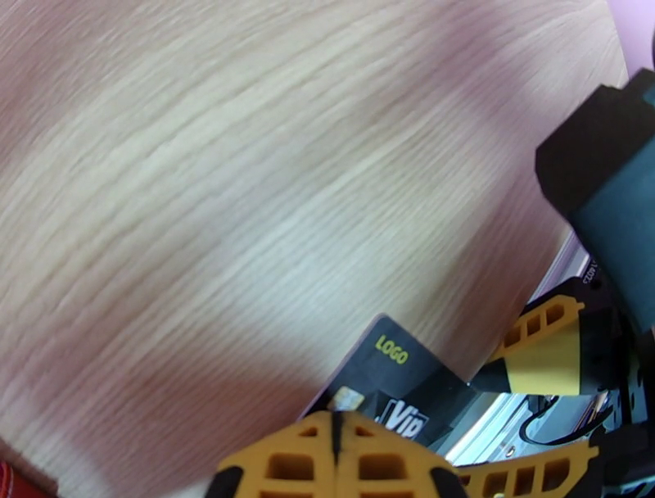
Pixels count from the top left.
At what distance from the camera does the surface at (128, 346) appear? Give it in centimetres. Leave out the unit.
Answer:
6.1
Which lies at a shorter distance from the camera: the surface at (398, 416) or the surface at (257, 200)?
Answer:
surface at (257, 200)
what is distance of the surface at (372, 310) to the camera
Give it in centimetres. Leave out the unit.
Answer:
9.1
What's the 3D distance the surface at (507, 358) to the surface at (372, 310)? Give it in centimetres. Leave out the unit.
Answer:
8.2
Pick the nearer of the surface at (507, 358) and the surface at (70, 278).
Answer:
surface at (70, 278)
How far away does the surface at (175, 263) sit from the point where this was shot? Give it in centimetres. Leave out the unit.
Answer:
6.3
